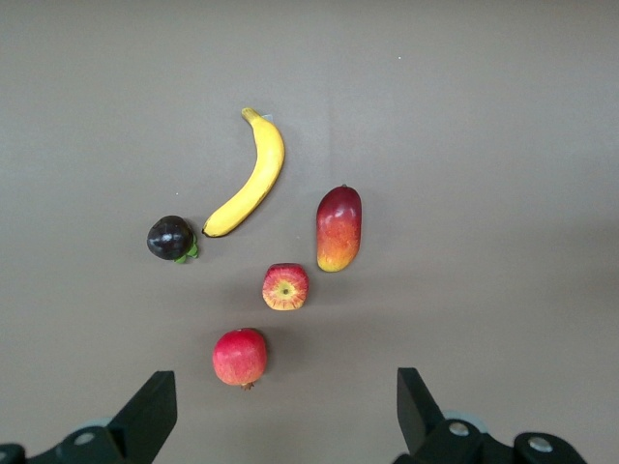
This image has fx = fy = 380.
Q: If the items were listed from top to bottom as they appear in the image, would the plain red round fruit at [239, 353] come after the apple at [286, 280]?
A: yes
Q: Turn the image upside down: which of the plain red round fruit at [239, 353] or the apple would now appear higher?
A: the plain red round fruit
